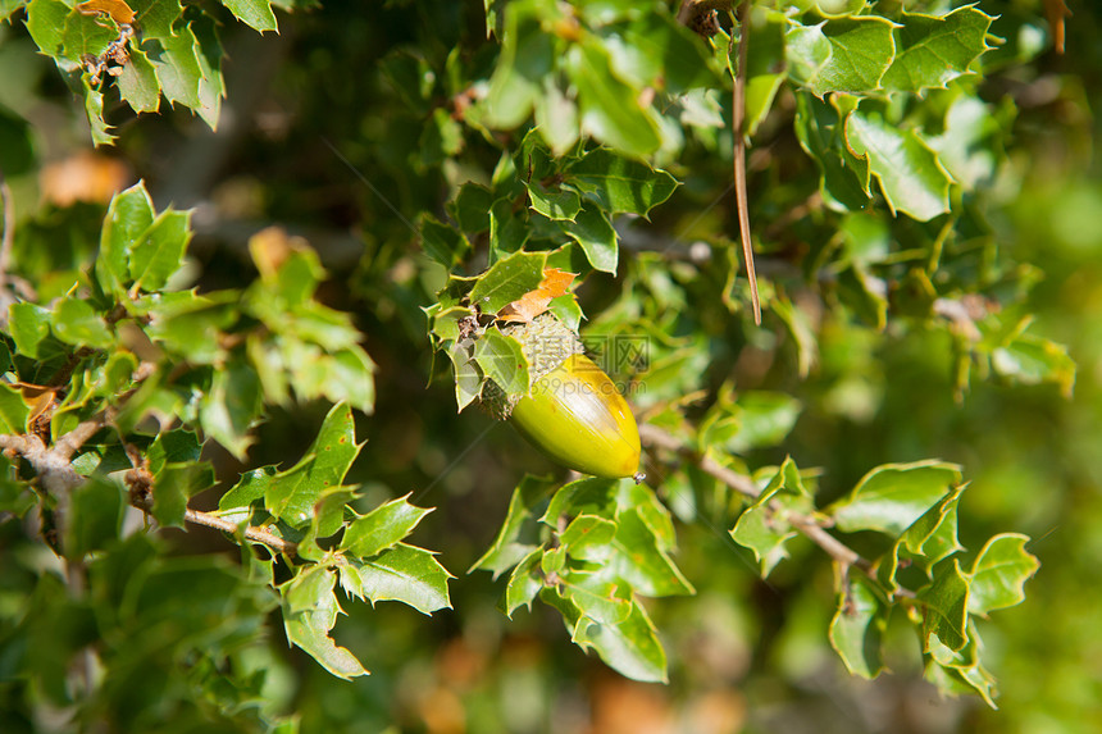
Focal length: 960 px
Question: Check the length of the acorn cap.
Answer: 1.7cm.

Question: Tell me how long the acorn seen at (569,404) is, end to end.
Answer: 2.8cm.

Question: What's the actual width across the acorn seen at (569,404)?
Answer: 1.5cm.

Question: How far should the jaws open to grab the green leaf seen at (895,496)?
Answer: 1.1cm.

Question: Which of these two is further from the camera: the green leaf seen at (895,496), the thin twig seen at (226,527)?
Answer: The green leaf.

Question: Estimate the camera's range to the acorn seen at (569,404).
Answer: 13.5cm.

